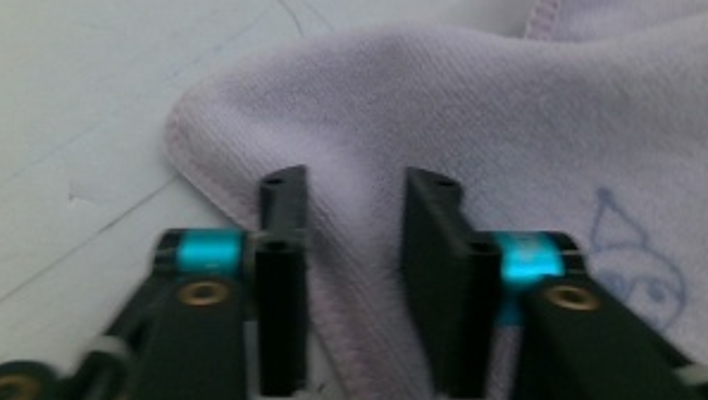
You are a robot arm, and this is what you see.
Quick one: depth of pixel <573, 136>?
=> approx. 11.3 cm
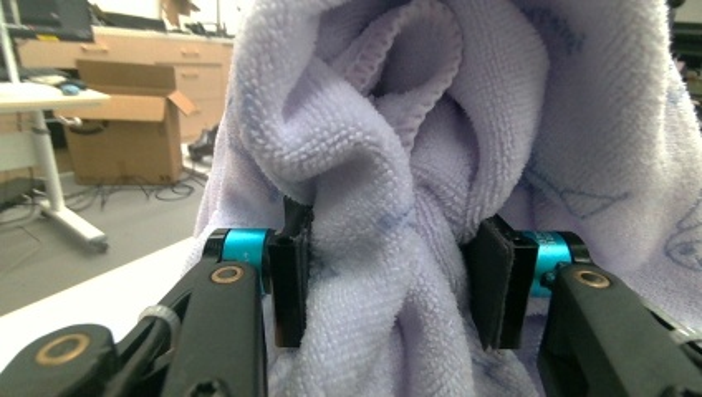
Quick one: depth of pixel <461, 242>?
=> approx. 9.2 cm
